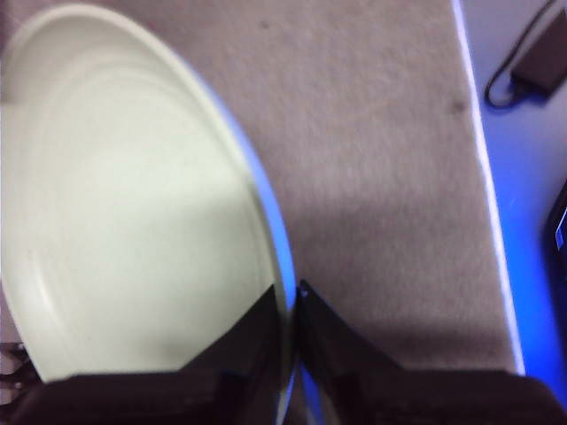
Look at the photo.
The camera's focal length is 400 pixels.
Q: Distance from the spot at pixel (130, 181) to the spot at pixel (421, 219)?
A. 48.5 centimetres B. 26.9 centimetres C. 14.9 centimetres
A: C
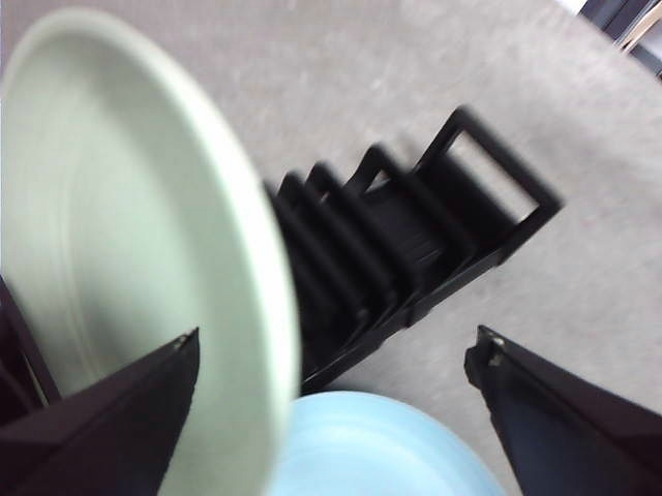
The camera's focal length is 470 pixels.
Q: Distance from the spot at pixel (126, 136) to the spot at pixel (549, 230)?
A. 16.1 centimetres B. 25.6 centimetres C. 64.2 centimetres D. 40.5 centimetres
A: D
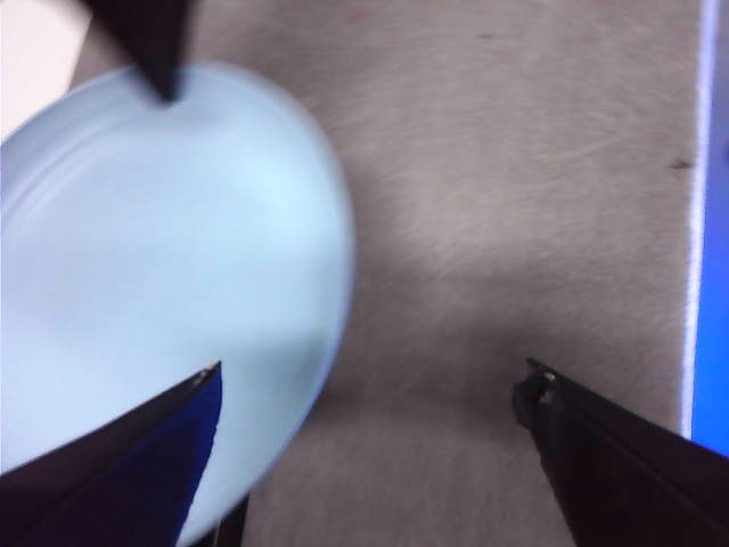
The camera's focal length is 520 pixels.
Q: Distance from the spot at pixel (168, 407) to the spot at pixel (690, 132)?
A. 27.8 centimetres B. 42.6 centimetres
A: A
